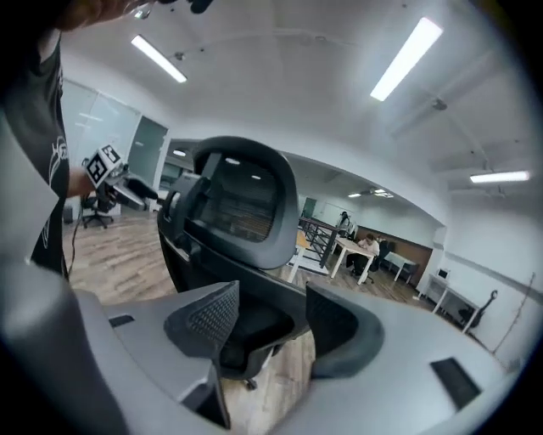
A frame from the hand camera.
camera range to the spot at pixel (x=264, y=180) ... 21 centimeters
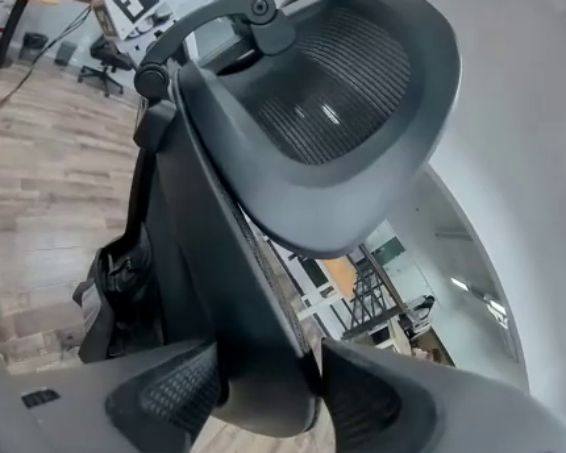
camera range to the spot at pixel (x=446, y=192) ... 203 centimeters
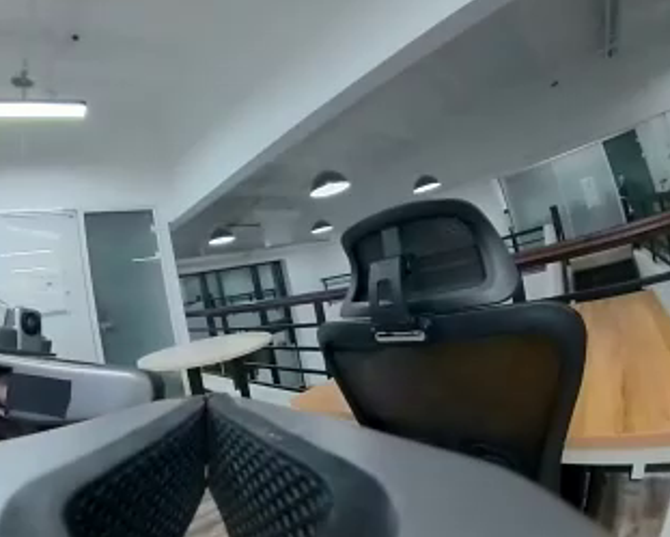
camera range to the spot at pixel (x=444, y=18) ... 154 centimeters
